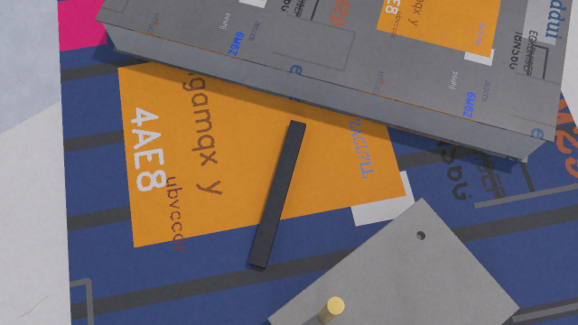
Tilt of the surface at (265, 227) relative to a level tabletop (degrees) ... 0
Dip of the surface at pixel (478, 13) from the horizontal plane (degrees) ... 0
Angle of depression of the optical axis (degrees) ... 70
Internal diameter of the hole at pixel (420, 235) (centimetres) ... 0.4
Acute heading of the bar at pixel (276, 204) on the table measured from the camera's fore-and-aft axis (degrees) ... 15
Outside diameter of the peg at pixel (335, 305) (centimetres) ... 0.6
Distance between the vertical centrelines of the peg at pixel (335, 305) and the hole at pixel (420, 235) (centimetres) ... 5.8
